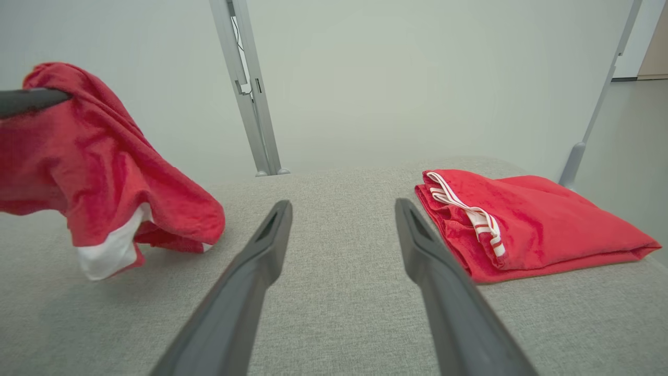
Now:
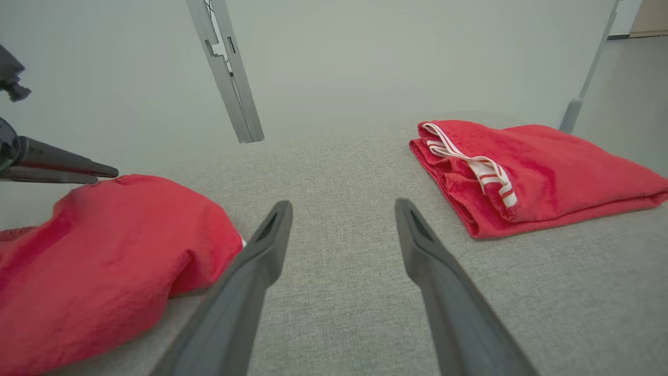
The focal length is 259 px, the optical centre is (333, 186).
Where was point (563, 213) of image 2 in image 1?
[549, 263]
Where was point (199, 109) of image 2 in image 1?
[223, 139]
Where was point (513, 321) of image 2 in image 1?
hidden
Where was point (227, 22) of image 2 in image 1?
[256, 66]
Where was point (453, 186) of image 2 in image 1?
[452, 232]
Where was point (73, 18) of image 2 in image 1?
[120, 55]
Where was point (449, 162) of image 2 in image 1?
[448, 209]
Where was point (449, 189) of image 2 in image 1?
[447, 235]
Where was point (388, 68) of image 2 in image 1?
[398, 110]
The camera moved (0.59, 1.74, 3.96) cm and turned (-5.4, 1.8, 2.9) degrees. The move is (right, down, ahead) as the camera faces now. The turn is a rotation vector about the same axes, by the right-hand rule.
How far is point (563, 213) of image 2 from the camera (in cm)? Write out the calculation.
Match in image 1: (549, 263)
Lens distortion: too large to triangulate
Depth by eye ≈ 21.7 cm
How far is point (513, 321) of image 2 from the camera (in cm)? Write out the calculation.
Match in image 1: hidden, so can't triangulate
Depth by eye ≈ 16.4 cm
